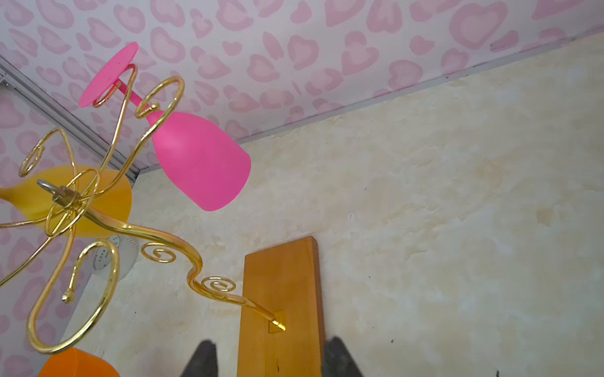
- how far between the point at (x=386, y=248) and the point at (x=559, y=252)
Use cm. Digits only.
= 17.3
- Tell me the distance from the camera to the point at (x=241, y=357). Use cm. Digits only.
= 44.4
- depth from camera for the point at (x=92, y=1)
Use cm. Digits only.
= 54.7
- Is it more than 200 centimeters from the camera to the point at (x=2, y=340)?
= no
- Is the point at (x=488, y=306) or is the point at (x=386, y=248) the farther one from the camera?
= point at (x=386, y=248)
